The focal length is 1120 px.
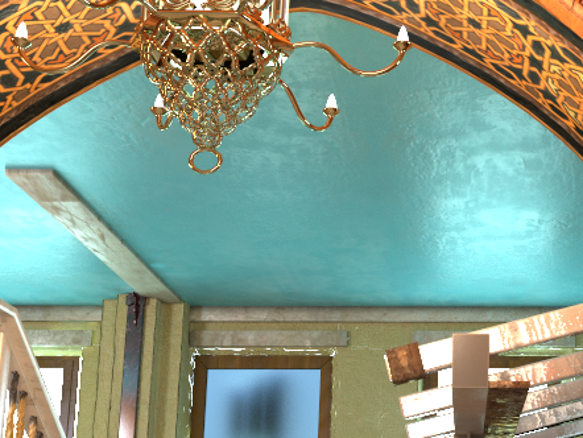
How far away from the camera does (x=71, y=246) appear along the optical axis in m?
10.7

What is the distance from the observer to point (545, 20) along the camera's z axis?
486cm

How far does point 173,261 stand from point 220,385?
2121 mm

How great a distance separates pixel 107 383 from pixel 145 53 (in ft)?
28.9

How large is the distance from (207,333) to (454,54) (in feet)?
23.8

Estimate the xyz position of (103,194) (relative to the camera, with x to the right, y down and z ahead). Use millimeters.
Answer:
(-1440, -161, 9294)

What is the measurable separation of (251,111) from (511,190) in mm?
5230

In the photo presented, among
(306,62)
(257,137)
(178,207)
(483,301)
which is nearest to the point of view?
(306,62)

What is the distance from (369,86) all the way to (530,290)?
5.01 meters

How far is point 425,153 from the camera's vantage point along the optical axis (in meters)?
8.07

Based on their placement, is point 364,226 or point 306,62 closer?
point 306,62

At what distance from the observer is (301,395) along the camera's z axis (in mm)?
12406

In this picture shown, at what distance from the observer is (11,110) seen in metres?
5.97

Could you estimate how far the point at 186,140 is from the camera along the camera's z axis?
8.12 metres

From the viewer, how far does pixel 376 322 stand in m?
12.4

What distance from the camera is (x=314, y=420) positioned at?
12288 millimetres

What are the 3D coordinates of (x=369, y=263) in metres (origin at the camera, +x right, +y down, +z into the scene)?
(0.73, 0.41, 10.76)

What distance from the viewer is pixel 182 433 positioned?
12281 mm

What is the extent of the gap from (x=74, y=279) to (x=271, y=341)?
6.96 ft

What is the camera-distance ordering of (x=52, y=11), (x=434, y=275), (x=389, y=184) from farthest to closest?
1. (x=434, y=275)
2. (x=389, y=184)
3. (x=52, y=11)

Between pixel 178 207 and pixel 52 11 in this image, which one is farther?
pixel 178 207

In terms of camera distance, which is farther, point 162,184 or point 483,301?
point 483,301

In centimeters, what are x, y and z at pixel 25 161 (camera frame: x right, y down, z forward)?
(-188, -38, 871)
